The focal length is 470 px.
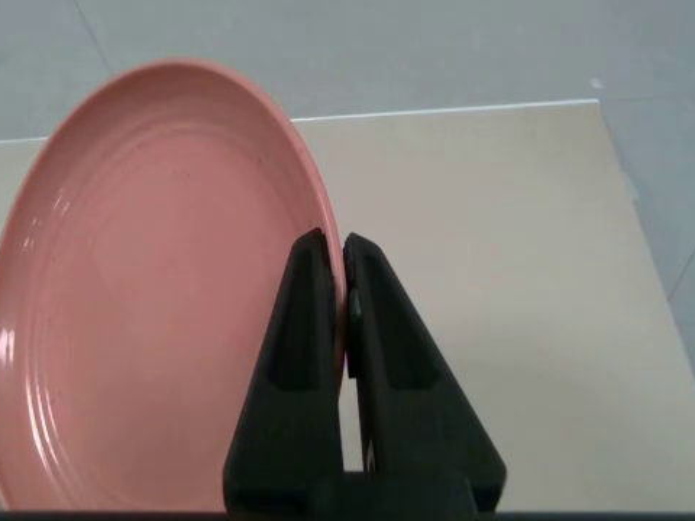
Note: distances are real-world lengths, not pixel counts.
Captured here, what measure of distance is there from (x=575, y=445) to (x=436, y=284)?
0.149 m

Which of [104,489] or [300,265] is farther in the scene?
[104,489]

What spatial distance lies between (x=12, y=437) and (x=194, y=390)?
8.6cm

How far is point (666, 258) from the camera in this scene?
2.310ft

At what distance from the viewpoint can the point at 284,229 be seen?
5.38 inches

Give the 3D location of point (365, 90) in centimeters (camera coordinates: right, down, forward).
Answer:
(2.1, -20.9, 58.7)

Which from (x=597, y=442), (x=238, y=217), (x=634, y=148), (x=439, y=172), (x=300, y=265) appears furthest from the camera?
(x=634, y=148)

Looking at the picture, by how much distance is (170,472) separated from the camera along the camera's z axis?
146 mm

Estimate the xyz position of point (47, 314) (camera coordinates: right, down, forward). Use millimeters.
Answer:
(-122, 22, 180)

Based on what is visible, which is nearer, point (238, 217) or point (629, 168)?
point (238, 217)

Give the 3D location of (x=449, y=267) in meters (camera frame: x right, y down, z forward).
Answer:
(0.084, 0.006, 0.407)

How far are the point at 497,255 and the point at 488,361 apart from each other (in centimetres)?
10.3

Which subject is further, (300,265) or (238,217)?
(238,217)

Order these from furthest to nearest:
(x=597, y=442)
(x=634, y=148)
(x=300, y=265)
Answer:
(x=634, y=148) → (x=597, y=442) → (x=300, y=265)

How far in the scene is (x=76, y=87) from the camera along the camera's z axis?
2.137 ft

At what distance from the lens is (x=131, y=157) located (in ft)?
0.555

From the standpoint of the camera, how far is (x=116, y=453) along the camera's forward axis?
0.520 ft

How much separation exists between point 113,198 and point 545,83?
1.695 ft

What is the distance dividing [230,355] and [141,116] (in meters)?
0.090

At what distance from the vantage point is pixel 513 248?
1.348 feet

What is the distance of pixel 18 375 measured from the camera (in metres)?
0.177

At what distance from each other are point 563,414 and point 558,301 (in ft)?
0.297

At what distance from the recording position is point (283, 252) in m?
0.137
